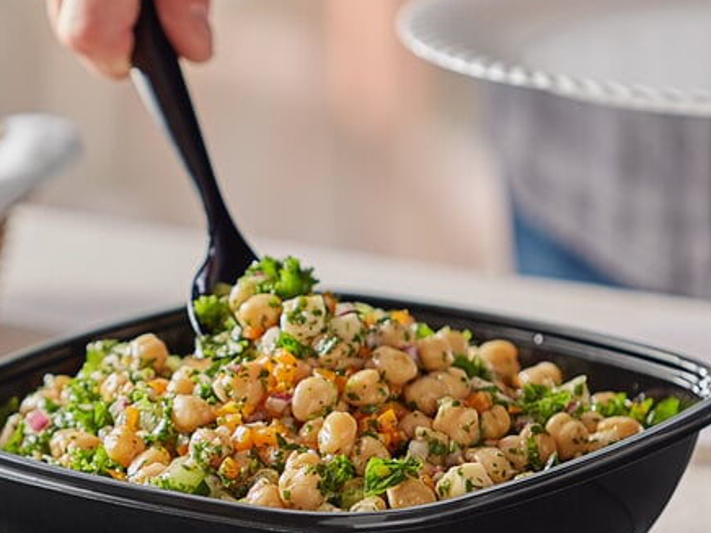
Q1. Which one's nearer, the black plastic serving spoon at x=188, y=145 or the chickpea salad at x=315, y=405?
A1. the chickpea salad

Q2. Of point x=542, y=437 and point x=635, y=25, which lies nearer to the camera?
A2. point x=542, y=437

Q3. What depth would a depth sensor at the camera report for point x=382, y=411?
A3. 854 mm

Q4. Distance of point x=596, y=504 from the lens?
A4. 826 mm

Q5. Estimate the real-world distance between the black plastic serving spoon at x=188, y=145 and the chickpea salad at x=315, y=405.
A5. 179 mm

